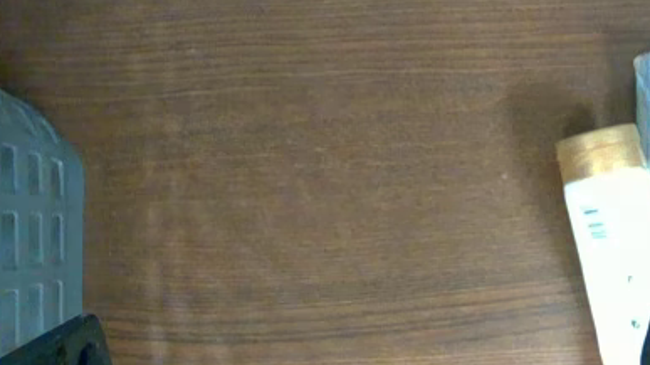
Quick check: how far is the spot at pixel (447, 135) from the spot at pixel (372, 52)?
a) 129 mm
b) 75 mm

b) 75 mm

Quick check: how far is the spot at pixel (37, 26) from the spot at pixel (199, 58)?
a) 119 mm
b) 44 mm
c) 72 mm

a) 119 mm

Quick check: how far is the spot at pixel (503, 29) from the spot at pixel (375, 315)?
a) 97 mm
b) 205 mm

b) 205 mm

Looking at this photo, what's the depth of the spot at pixel (503, 29)?
a) 352 mm
b) 583 mm

a) 352 mm

What's the range from the camera to the spot at pixel (372, 52)?
a) 885 mm
b) 1383 mm
c) 362 mm
d) 566 mm

c) 362 mm

